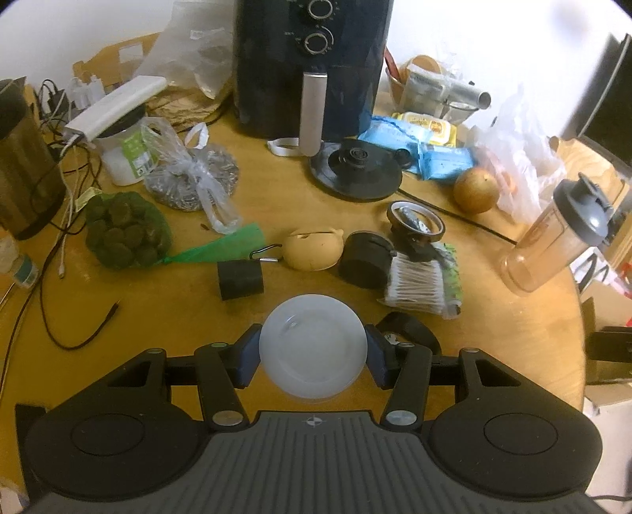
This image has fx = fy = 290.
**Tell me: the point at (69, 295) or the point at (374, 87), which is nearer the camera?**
point at (69, 295)

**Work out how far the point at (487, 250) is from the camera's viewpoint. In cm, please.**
36.3

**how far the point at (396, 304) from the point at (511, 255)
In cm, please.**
19.3

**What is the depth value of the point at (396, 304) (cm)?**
29.3

